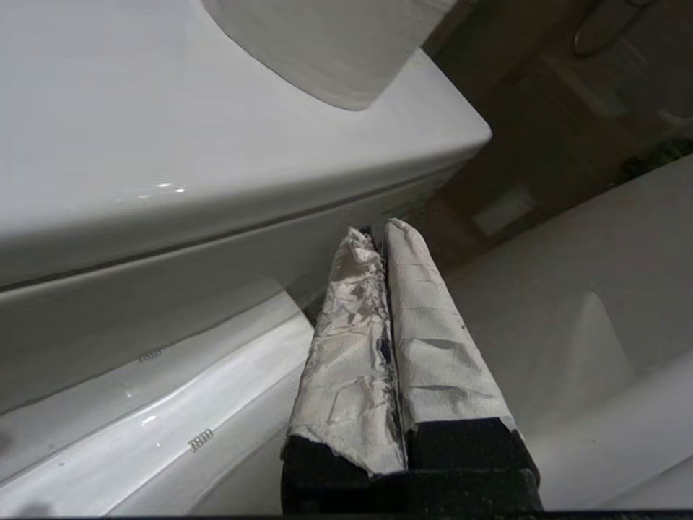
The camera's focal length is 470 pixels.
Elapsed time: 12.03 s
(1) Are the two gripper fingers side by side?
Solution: Yes, they are.
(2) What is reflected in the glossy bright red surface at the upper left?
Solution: That surface is white, not red.
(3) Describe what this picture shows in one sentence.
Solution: A closed two-fingered gripper wrapped in worn, pale tape points toward glossy white surfaces, with a dim brownish area in the background.
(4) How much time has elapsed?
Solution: 12.03 s
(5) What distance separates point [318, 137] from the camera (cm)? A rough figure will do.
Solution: Approximately 24 cm
